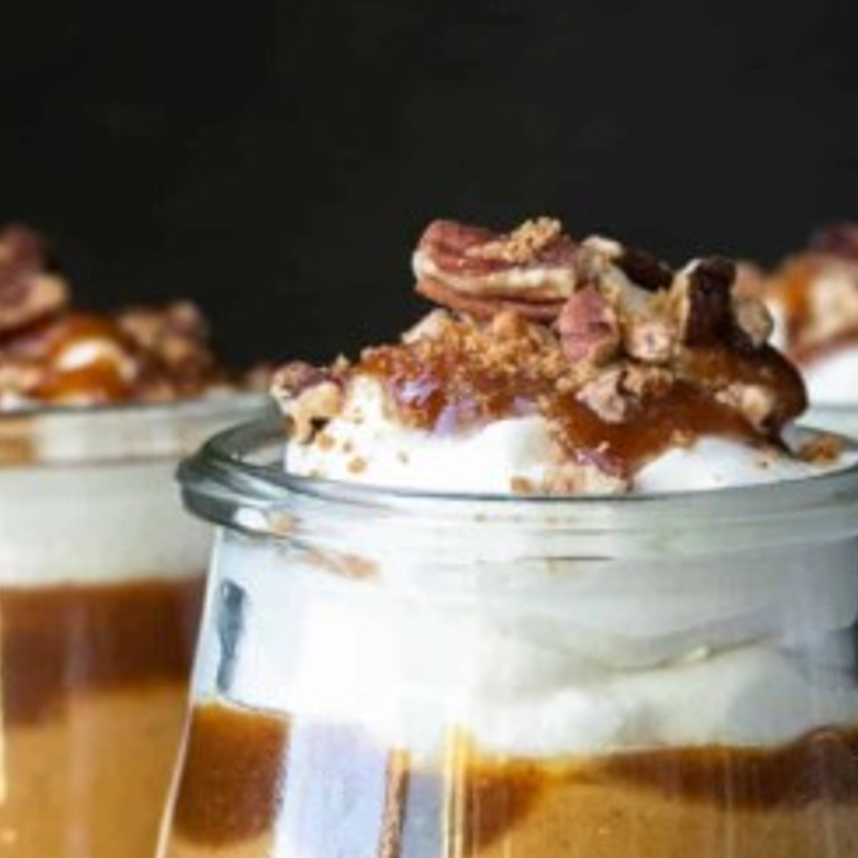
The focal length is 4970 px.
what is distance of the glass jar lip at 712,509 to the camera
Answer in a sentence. It's about 45.7 centimetres away.
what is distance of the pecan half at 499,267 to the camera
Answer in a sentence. It's about 47.7 centimetres away.
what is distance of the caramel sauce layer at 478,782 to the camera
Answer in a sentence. It's about 45.8 centimetres away.
